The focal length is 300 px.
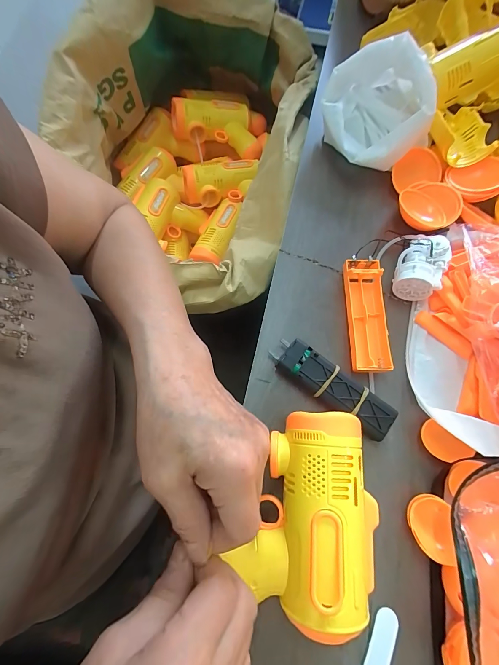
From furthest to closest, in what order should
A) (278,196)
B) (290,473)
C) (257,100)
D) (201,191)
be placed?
1. (257,100)
2. (201,191)
3. (278,196)
4. (290,473)

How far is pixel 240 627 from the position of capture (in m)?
0.153

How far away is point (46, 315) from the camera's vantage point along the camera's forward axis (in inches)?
7.24

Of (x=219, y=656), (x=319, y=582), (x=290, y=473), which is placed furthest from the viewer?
(x=290, y=473)

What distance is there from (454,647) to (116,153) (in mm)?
745

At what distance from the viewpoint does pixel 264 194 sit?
40.7 cm

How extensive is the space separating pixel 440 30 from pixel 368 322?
1.331 ft

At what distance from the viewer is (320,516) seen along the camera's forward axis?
0.201 meters

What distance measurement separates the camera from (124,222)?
0.258 meters

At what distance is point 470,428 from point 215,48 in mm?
638

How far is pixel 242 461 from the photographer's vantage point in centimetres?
14.9

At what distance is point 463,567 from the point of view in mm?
198

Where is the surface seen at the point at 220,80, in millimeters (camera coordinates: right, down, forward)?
(-52, -457, 547)

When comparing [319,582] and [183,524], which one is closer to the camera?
[183,524]

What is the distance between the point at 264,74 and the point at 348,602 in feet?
2.322

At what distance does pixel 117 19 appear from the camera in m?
0.394

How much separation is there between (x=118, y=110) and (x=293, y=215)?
369 millimetres

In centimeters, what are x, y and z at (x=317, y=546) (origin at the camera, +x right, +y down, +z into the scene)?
(4.4, 13.9, 19.6)

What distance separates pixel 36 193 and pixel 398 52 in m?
0.377

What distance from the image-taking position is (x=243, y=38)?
1.573 feet

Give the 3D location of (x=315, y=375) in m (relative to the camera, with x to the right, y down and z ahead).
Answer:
(0.057, 0.038, 0.264)

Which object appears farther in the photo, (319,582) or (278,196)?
(278,196)

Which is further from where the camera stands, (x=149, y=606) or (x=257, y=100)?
(x=257, y=100)
